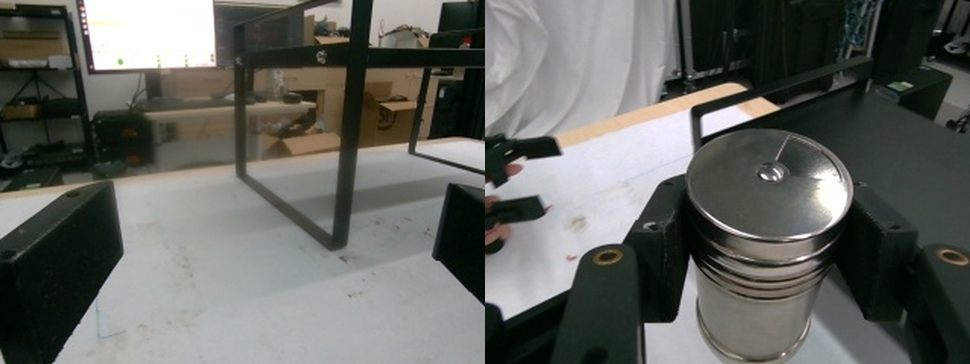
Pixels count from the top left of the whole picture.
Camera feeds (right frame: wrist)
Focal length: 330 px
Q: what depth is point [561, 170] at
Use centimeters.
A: 48.8
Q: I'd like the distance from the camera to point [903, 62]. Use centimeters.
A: 210.4
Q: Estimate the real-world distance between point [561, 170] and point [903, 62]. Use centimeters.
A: 225.8
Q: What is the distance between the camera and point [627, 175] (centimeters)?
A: 47.9
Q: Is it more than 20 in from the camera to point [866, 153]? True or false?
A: False.
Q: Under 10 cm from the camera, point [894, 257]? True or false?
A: True.
